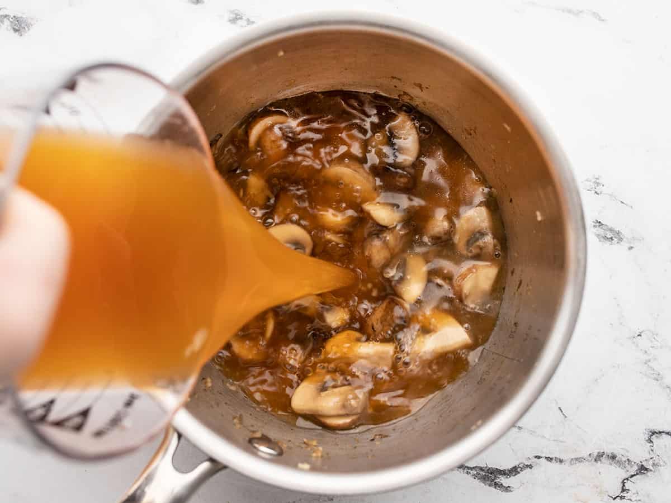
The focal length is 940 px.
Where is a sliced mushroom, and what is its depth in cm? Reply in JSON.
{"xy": [328, 397], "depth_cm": 41.3}
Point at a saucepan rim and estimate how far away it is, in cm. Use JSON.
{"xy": [561, 321], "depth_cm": 37.5}
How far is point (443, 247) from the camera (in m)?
0.436
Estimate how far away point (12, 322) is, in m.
0.291
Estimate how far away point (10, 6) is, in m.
0.457
